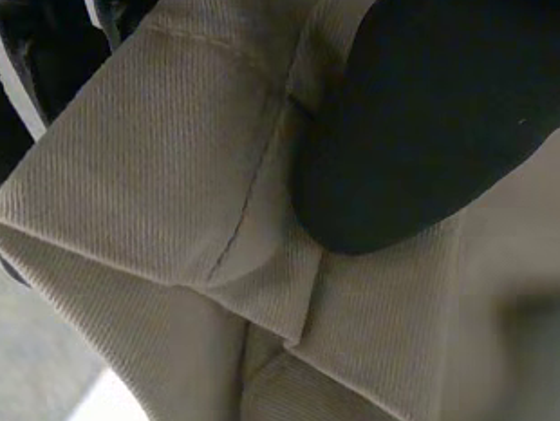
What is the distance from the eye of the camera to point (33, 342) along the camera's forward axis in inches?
23.45

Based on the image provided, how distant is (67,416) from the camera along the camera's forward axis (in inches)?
23.58

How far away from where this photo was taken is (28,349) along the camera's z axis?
1.945 ft

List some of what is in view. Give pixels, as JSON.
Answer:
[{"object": "shorts", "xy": [246, 376]}]

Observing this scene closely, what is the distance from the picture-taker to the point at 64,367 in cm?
60.4
